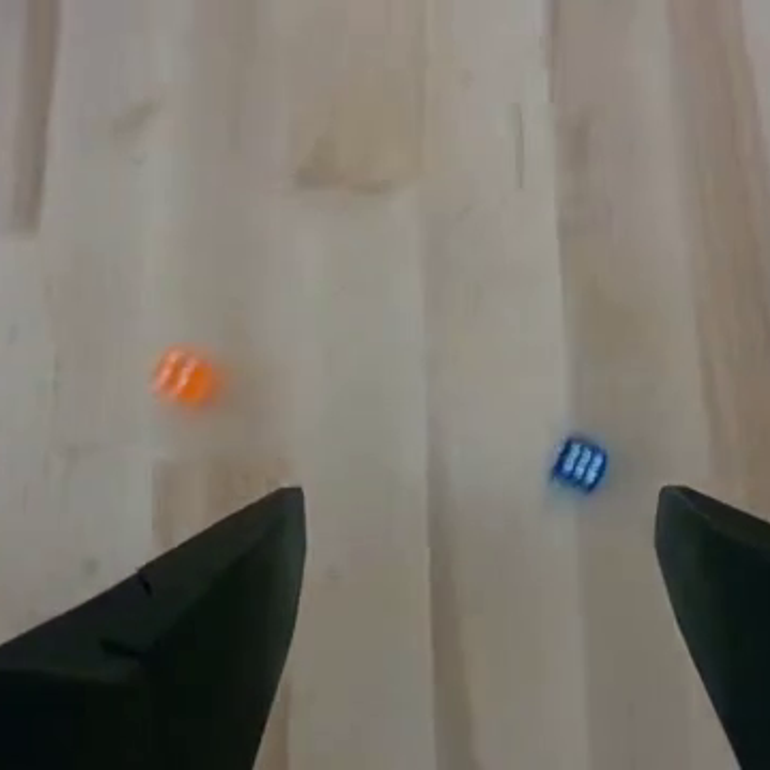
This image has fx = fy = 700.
[request] To make the tiny orange die near (x=185, y=379) bump the tiny translucent blue die near (x=582, y=465) by a sideways shove, should the shove go rightward or leftward, as the camera sees it?
[reply] rightward
[request] If the tiny orange die near (x=185, y=379) tows the tiny translucent blue die near (x=582, y=465) behind it, which way is the pair heading in the image, left or right?
[reply] left
